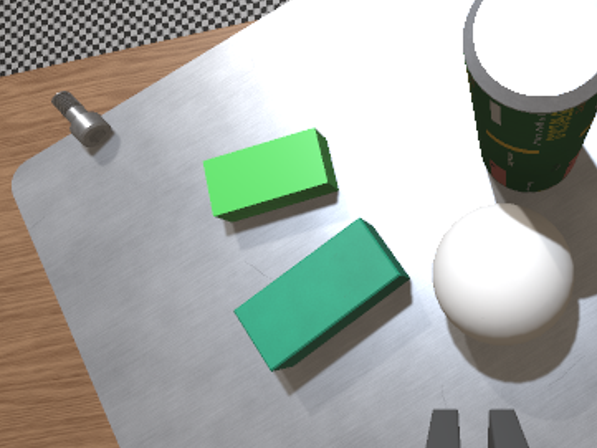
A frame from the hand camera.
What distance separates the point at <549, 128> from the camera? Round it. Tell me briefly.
Somewhere near 18 centimetres.

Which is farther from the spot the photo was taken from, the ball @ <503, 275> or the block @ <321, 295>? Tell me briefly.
The block is deeper.

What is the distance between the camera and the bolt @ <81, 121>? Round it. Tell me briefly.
About 37 centimetres from the camera.

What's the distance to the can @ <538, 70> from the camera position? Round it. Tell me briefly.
Its depth is about 17 centimetres.

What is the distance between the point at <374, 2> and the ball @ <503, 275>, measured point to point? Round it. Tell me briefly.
Around 19 centimetres.

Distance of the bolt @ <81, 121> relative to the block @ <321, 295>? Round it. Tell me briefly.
roughly 18 centimetres

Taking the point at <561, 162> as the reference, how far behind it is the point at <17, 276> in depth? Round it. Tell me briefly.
It's 16 centimetres deeper.

